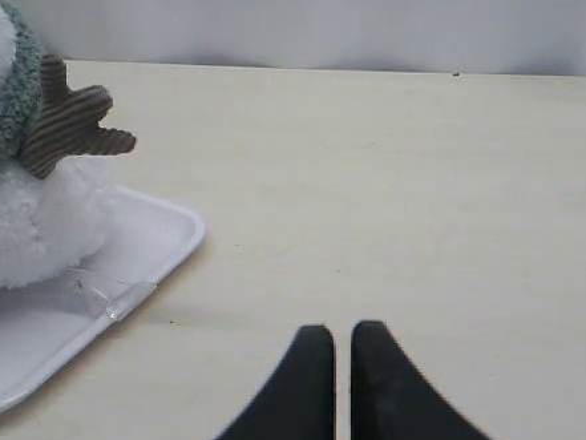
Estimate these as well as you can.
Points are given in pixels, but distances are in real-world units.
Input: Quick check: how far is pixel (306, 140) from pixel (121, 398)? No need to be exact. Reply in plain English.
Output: The Euclidean distance from pixel (306, 140) to pixel (121, 398) measures 12 inches.
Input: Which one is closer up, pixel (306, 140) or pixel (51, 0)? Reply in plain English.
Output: Between pixel (306, 140) and pixel (51, 0), the one that comes first in depth is pixel (306, 140).
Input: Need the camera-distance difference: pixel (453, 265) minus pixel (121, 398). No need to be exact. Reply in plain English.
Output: Pixel (453, 265) sits deeper in the scene than pixel (121, 398), by 4 inches.
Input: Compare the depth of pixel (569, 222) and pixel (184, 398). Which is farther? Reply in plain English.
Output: Of pixel (569, 222) and pixel (184, 398), the more distant from the viewpoint is pixel (569, 222).
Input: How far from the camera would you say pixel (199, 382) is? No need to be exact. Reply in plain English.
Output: From the viewpoint of this photo, pixel (199, 382) is 14 inches away.
